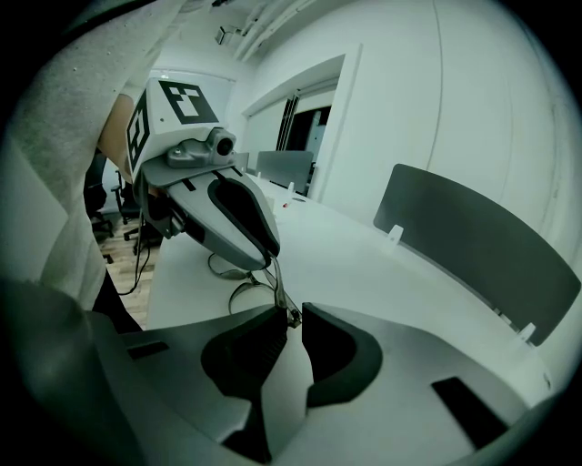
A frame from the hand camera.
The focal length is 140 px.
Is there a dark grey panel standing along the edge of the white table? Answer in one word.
Yes
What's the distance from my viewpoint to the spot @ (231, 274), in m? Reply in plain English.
From where the picture was taken, the spot @ (231, 274) is about 0.148 m away.
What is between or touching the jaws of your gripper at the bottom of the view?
A thin object with dark, curved loops, which looks like a pair of glasses, is at the jaw tips.
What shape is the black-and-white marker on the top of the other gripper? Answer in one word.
Square
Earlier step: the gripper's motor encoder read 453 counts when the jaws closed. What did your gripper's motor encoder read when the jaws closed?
It read 453 counts.
